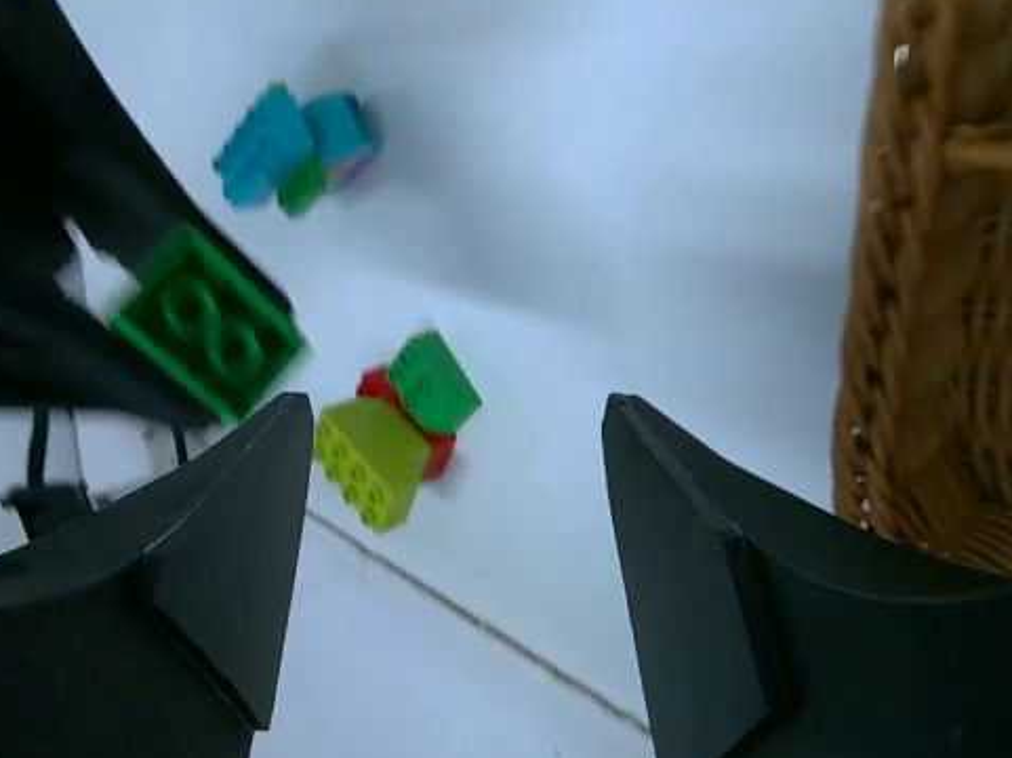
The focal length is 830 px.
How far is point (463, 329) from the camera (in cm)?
42.3
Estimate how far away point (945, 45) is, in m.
0.190
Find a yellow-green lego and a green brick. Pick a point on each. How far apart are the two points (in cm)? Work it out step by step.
Yellow-green lego: at (369, 449), depth ≈ 41.6 cm
Green brick: at (196, 312), depth ≈ 22.4 cm
Gap in the image plane ≈ 7.7 cm
Depth gap = 41.6 - 22.4 = 19.2 cm
Distance = √(gap in the image plane² + depth gap²) = √(7.7² + 19.2²) = 20.7 cm
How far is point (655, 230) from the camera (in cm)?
32.9
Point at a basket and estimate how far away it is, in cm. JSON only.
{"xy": [983, 422], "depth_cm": 24.2}
